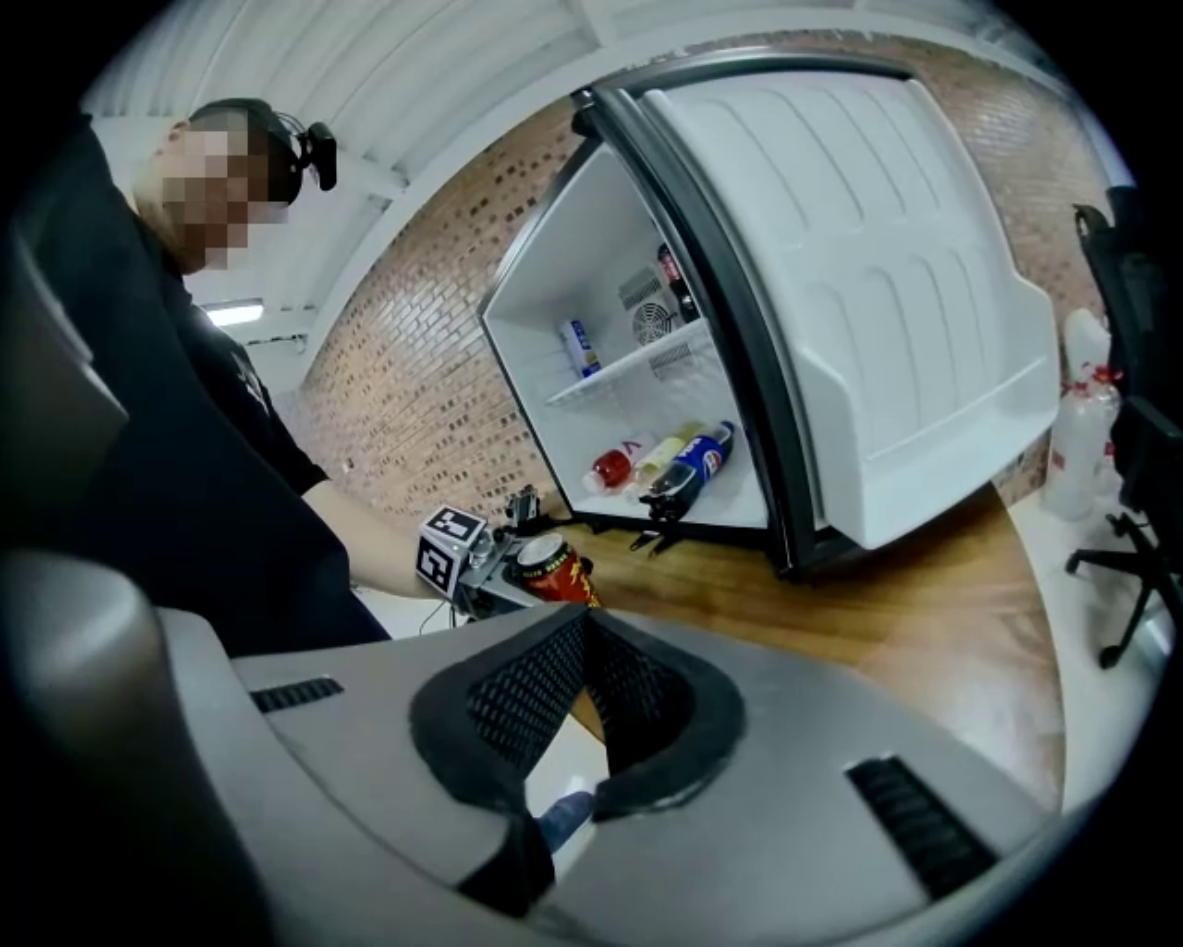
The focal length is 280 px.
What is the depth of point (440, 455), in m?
1.760
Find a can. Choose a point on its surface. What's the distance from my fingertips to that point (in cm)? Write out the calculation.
Where the fingertips would meet: at (576, 599), depth: about 10.7 cm
Can: at (548, 561), depth: about 27.5 cm
Ahead = object depth - fingertip depth = 27.5 - 10.7 = 16.8 cm
Right of the fingertips: about -4.0 cm
Down from the fingertips: about 4.2 cm
Distance = sqrt(ahead^2 + right^2 + down^2) = sqrt(16.8^2 + (-4.0)^2 + 4.2^2) = 17.8 cm
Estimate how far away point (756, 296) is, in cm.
16.1
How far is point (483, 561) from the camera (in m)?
0.289
